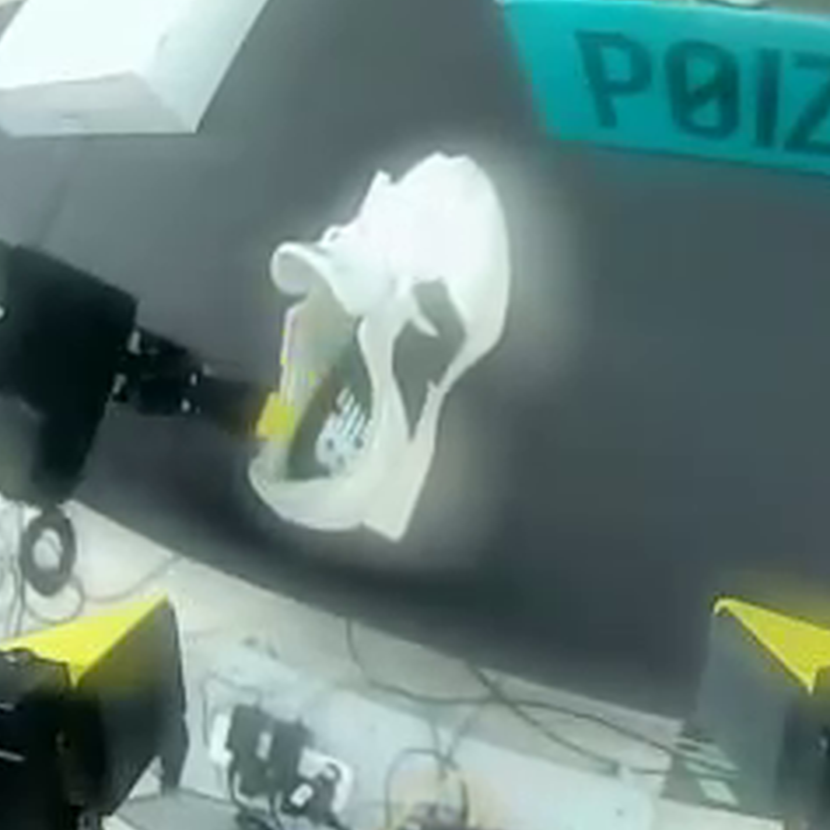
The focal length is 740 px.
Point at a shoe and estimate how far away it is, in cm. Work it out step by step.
Position in the image: (400, 285)
Endpoints: (363, 527), (402, 176)
Size in the image = √((402 − 363)² + (527 − 176)²) = 353 px
Real size ≈ 24.7 cm
Distance from the camera = focal length × real size ÷ size in the image = 740 × 24.7 ÷ 353 = 51.8 cm
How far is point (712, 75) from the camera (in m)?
0.444
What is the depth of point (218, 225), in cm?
66.2
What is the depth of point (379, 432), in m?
0.458
